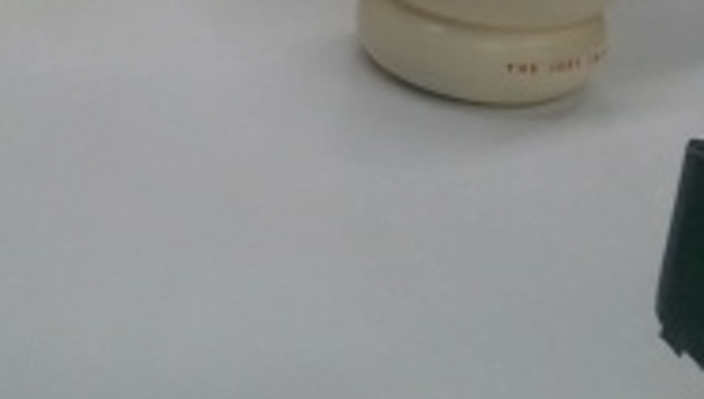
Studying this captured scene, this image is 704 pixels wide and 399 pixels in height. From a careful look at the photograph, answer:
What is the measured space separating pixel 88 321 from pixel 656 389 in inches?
5.62

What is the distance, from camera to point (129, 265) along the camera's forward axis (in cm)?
23.0

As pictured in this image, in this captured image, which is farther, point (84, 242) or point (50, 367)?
point (84, 242)

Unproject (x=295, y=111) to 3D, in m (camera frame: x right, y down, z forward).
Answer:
(-0.022, -0.034, 0.317)

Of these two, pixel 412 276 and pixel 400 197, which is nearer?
pixel 412 276

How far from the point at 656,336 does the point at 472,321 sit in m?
0.05

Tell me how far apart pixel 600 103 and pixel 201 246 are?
19.0 cm

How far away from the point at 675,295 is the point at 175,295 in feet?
0.49

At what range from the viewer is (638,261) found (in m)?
0.27

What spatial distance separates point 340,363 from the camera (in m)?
0.21

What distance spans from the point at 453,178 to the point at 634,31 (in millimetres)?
181

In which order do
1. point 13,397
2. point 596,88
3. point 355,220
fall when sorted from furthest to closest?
point 596,88
point 355,220
point 13,397

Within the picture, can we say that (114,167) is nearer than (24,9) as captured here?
Yes

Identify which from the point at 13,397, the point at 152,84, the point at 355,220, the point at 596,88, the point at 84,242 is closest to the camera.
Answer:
the point at 13,397

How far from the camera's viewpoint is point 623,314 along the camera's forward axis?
24.6 cm

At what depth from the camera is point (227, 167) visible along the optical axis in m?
0.28

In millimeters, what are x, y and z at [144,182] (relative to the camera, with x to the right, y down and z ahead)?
(-68, -5, 264)

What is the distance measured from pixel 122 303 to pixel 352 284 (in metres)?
0.07

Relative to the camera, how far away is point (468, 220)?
0.894ft

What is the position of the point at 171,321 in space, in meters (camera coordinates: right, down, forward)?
(-0.048, 0.032, 0.215)

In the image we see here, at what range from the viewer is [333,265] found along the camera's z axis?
0.24 m

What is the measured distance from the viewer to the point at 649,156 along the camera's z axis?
0.32 m

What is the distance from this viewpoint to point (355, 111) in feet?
1.06
